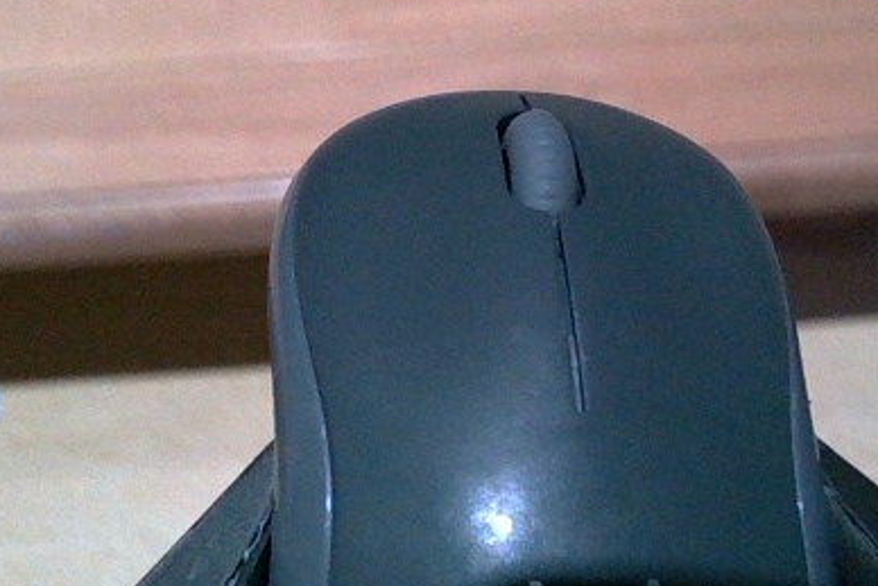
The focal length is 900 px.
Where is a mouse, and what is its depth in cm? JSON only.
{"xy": [555, 582], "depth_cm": 7.0}
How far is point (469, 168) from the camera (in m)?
0.094
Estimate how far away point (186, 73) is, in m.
0.239
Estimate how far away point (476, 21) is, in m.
0.247
